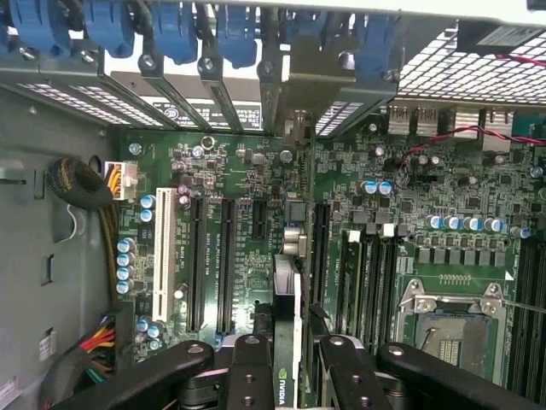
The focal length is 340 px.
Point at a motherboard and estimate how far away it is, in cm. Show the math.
Position in the image: (404, 241)
Opposite edges: (119, 234), (540, 261)
Span in the image = √((540 − 119)² + (261 − 234)²) = 422 px
Physical span ≈ 28.7 cm
Depth = focal length × physical span / span in the image = 340 × 28.7 / 422 = 23.1 cm
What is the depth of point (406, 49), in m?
0.12
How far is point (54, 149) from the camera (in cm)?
16.6
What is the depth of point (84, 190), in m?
0.17
